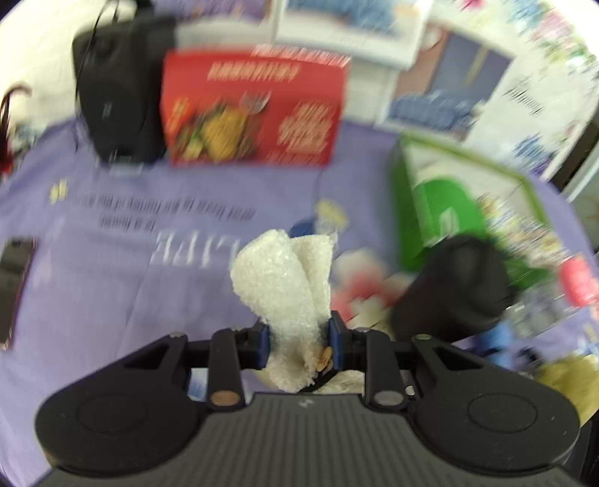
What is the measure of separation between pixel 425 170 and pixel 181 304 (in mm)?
401

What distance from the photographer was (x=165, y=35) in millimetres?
253

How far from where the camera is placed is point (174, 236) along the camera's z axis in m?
0.288

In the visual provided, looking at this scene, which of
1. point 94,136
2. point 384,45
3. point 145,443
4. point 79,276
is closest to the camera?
point 145,443

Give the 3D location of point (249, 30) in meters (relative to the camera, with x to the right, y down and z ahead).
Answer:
(-0.087, -0.322, 0.312)

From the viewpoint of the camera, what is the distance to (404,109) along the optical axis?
43.8 centimetres

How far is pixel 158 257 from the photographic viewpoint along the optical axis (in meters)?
0.269

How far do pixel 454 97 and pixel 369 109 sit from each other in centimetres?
16.2

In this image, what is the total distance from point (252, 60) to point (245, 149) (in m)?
0.122

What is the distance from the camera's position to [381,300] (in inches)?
11.43

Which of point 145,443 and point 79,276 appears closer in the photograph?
point 145,443

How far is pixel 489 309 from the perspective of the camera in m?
0.169

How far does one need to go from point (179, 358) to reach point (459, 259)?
0.188 metres

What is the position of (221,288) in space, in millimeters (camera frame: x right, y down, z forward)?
(-87, 39, 265)

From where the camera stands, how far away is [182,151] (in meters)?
0.338

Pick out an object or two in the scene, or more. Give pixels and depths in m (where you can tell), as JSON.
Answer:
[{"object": "red food box", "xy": [255, 109], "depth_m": 0.307}, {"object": "black speaker", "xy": [116, 94], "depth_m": 0.243}, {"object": "dark phone", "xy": [15, 285]}, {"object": "white fluffy plush toy", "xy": [285, 285], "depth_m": 0.118}, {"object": "purple printed cloth", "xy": [112, 262], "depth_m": 0.253}]

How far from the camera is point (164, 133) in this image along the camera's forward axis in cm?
32.1

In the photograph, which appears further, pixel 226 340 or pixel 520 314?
pixel 520 314
